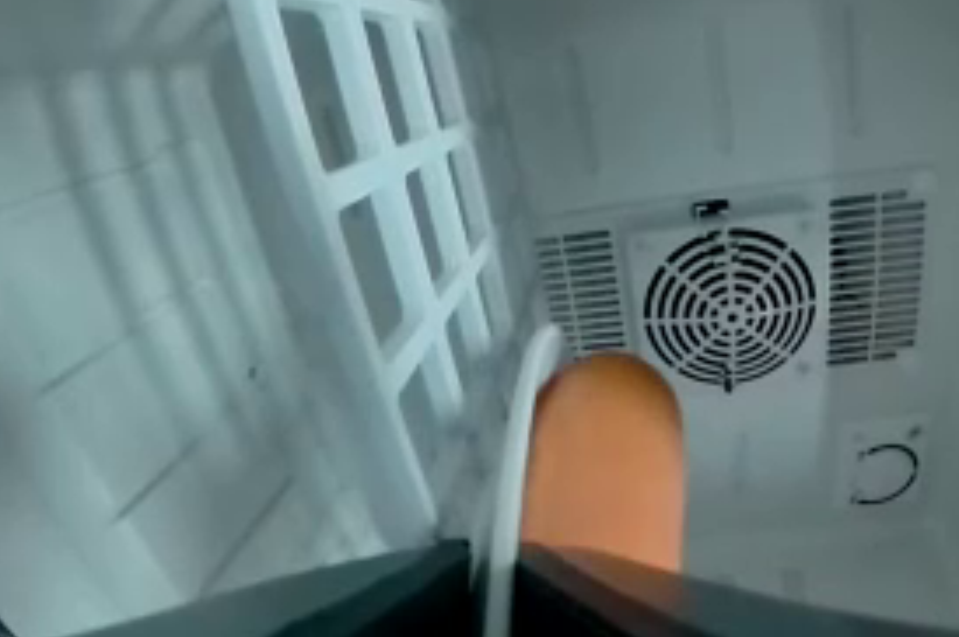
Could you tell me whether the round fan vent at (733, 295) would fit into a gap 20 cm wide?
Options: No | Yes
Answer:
Yes
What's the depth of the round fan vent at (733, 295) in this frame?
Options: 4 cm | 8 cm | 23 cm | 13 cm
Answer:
23 cm
